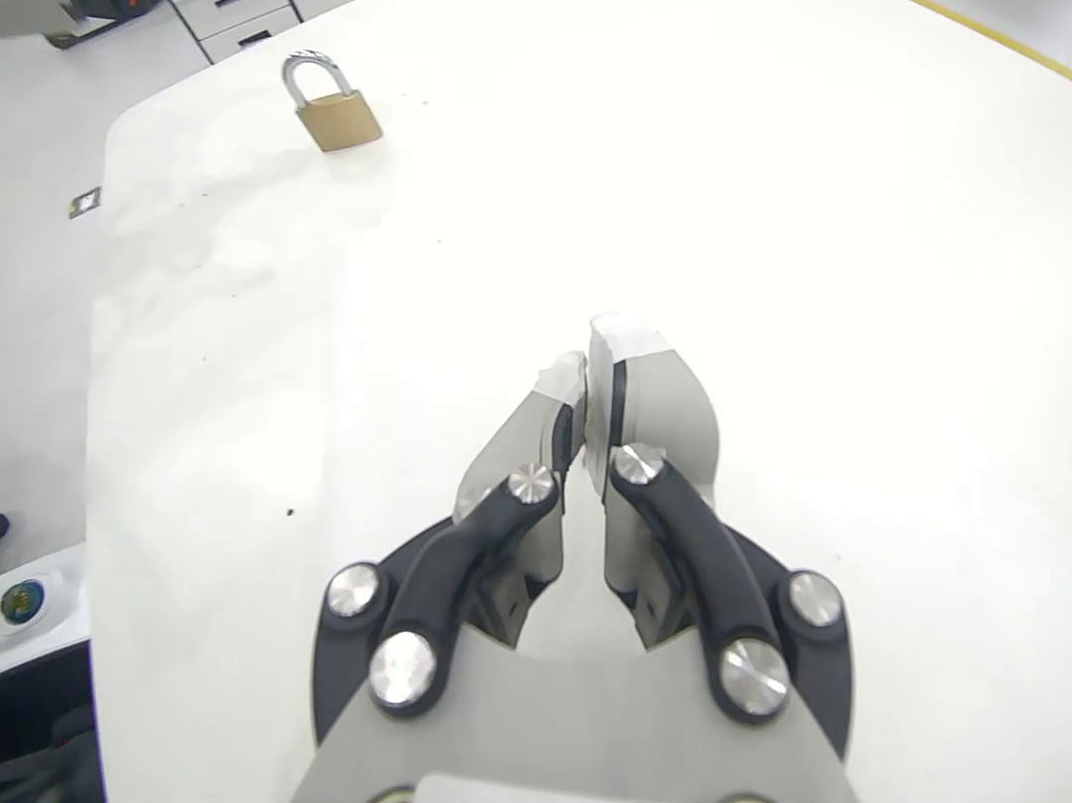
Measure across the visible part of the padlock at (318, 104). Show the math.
Physical size ≈ 4.0 cm
Edges: (297, 116), (351, 87)
Size in pixels = √((351 - 297)² + (116 - 87)²) = 61 px
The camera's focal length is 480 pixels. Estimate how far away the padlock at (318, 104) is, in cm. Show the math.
Depth = focal length × physical size / size in pixels = 480 × 4.0 / 61 = 31.5 cm
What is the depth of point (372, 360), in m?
0.222
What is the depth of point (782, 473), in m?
0.173
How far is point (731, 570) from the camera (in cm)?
6.8
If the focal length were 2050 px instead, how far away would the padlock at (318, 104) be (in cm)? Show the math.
Depth = focal length × physical size / size in pixels = 2050 × 4.0 / 61 = 134.4 cm
